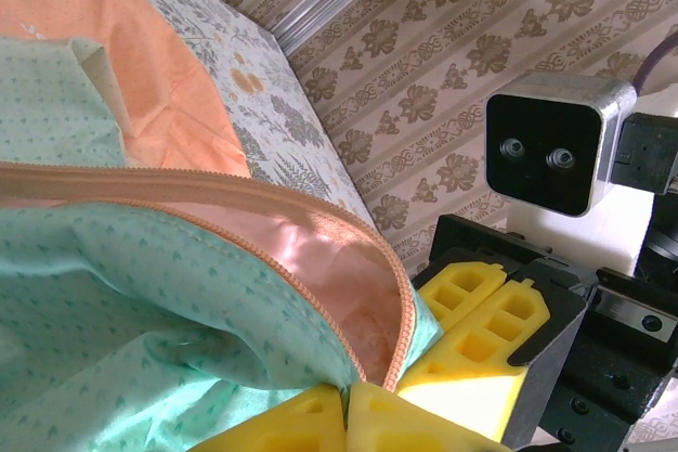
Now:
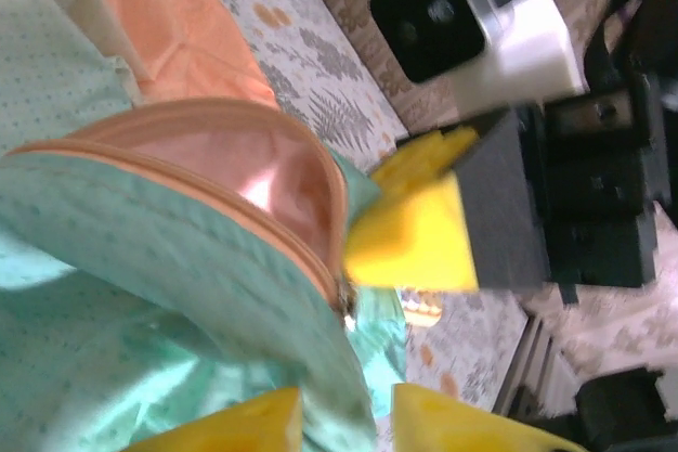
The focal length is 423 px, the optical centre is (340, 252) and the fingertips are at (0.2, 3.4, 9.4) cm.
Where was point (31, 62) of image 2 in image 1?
[40, 105]
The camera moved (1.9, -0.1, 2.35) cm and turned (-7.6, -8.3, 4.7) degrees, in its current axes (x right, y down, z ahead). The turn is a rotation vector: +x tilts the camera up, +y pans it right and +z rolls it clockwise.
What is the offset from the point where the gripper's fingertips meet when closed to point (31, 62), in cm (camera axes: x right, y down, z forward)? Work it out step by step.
Match in image 1: (40, 105)
Lens distortion: small
With the camera's turn undone = (40, 105) rotated by (7.6, 8.3, -4.7) degrees = (100, 78)
Parallax in x = 100 − 31 = 69 px
Pixels from centre = 100 − 340 = -240 px
Depth = (focal length × move right − pixels from centre × move ahead) ÷ parallax = (423 × 1.9 − (-240) × 2.35) ÷ 69 = (803.7 − (-564)) ÷ 69 = 1367.7 ÷ 69 = 19.8 cm
Right of the camera ≈ -14.6 cm
Down from the camera ≈ -9.0 cm
Offset = (right, down, depth) − fingertips = (-14.6, -9.0, 19.8) − (0.2, 3.4, 9.4) = (-14.8, -12.4, 10.4) cm
Between the fingers? no
